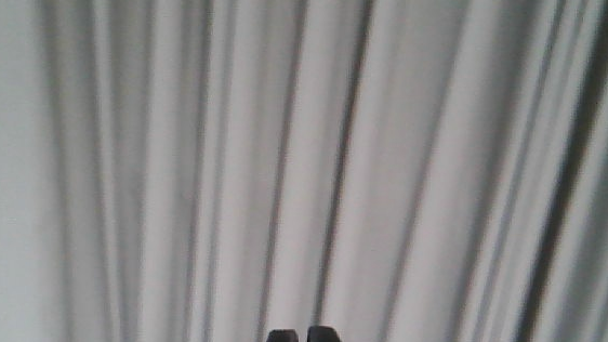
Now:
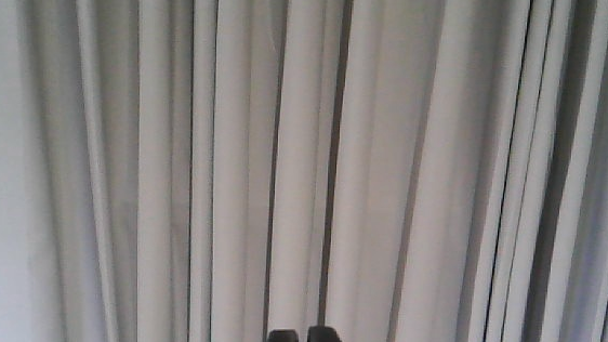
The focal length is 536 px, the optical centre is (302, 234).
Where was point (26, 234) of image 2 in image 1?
[32, 198]
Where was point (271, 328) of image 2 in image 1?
[268, 306]
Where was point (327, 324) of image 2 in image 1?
[323, 306]
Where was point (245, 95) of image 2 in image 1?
[260, 75]
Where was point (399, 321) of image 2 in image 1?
[394, 310]
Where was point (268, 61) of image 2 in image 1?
[286, 40]
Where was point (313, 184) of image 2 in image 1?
[321, 169]
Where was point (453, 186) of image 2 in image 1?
[461, 182]
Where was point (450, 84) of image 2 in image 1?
[469, 79]
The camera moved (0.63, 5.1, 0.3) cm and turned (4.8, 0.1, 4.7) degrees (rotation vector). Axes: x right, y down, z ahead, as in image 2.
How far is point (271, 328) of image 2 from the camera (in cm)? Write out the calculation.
Match in image 1: (268, 306)
Lens distortion: small
With the camera's turn undone = (268, 306) rotated by (-4.8, -0.1, -4.7) degrees = (275, 355)
Disparity in y = 355 − 328 = 27 px
Pixels from centre = 355 − 234 = 121 px
Depth = (focal length × move down − pixels from centre × move ahead) / disparity = (536 × 5.1 − 121 × 0.3) / 27 = (2733.6 − 36.3) / 27 = 2697.3 / 27 = 99.9 cm
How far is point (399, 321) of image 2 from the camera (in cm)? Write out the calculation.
Match in image 1: (394, 310)
Lens distortion: small
With the camera's turn undone = (394, 310) rotated by (-4.8, -0.1, -4.7) degrees = (402, 348)
Disparity in y = 348 − 321 = 27 px
Pixels from centre = 348 − 234 = 114 px
Depth = (focal length × move down − pixels from centre × move ahead) / disparity = (536 × 5.1 − 114 × 0.3) / 27 = (2733.6 − 34.2) / 27 = 2699.4 / 27 = 100.0 cm
